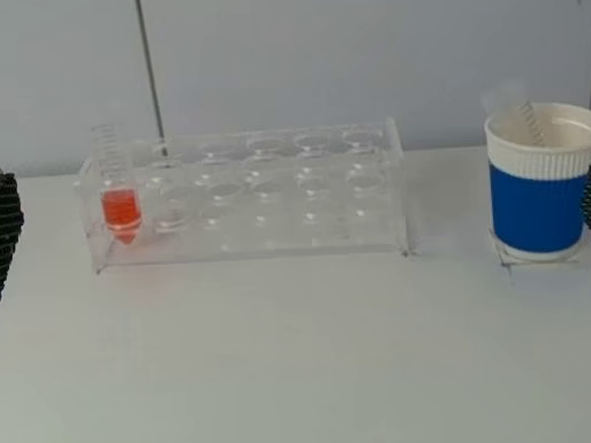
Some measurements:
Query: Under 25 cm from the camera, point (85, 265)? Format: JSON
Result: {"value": false}
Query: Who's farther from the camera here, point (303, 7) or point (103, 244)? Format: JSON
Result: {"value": "point (303, 7)"}
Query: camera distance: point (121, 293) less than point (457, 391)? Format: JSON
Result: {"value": false}
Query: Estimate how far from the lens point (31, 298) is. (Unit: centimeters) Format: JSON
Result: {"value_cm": 53.7}
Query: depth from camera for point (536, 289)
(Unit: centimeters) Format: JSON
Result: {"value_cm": 50.3}
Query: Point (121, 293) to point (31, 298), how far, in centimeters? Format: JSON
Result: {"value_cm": 6.8}
